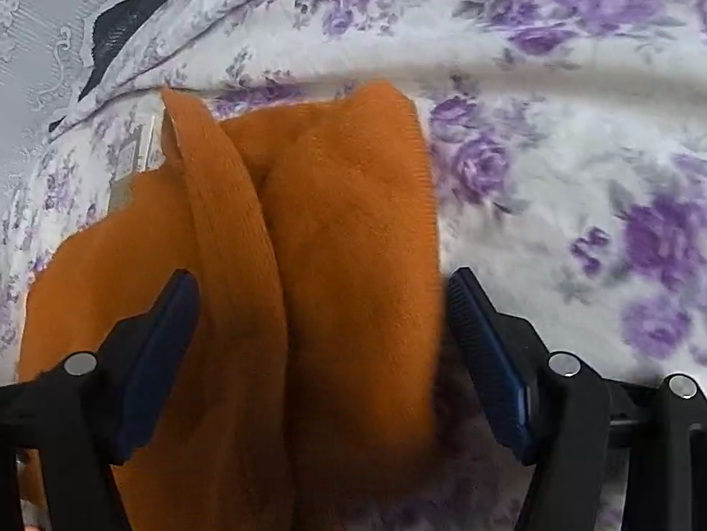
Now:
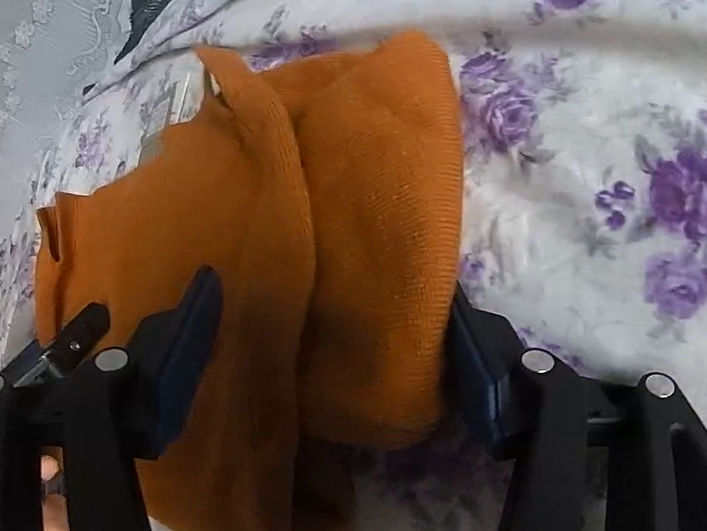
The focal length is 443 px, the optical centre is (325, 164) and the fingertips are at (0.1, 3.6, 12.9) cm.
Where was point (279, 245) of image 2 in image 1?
[250, 307]
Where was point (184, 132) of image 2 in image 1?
[151, 180]
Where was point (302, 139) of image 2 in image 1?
[267, 196]
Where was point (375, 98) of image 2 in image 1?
[343, 154]
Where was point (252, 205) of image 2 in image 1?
[219, 265]
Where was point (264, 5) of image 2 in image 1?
[226, 45]
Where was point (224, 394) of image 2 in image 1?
[217, 455]
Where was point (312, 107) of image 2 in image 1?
[278, 161]
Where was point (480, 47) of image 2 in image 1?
[449, 91]
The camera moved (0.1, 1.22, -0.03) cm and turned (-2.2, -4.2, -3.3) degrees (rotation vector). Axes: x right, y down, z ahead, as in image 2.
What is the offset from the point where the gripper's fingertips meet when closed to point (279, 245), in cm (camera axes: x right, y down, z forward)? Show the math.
Same point in image 1: (250, 307)
Lens distortion: too large to triangulate
Depth: about 12.6 cm
Right of the camera = (x - centre x) * depth / focal length = (279 - 325) * 12.6 / 443 = -1.3 cm
Down from the camera = (y - centre y) * depth / focal length = (245 - 164) * 12.6 / 443 = 2.3 cm
Offset = (right, down, depth) - fingertips = (-1.3, 2.3, 12.6) - (0.1, 3.6, 12.9) = (-1.4, -1.3, -0.3) cm
Between the fingers? maybe
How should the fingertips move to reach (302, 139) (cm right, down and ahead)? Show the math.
Same point in image 1: (267, 196)
Lens distortion: small
Corrected for the turn = (267, 196) rotated by (2.2, 4.2, 3.3) degrees = (299, 176)
Shift in y = 176 - 139 = 37 px
Pixels from centre = 176 - 164 = 12 px
Depth = (focal length * move down - pixels from centre * move ahead) / shift = (443 * 1.22 - 12 * (-0.03)) / 37 = (540.46 - (-0.36)) / 37 = 540.82 / 37 = 14.6 cm
Right of the camera = (x - centre x) * depth / focal length = (302 - 325) * 14.6 / 443 = -0.8 cm
Down from the camera = (y - centre y) * depth / focal length = (139 - 164) * 14.6 / 443 = -0.8 cm
Offset = (right, down, depth) - fingertips = (-0.8, -0.8, 14.6) - (0.1, 3.6, 12.9) = (-0.9, -4.4, 1.7) cm
Between the fingers? no
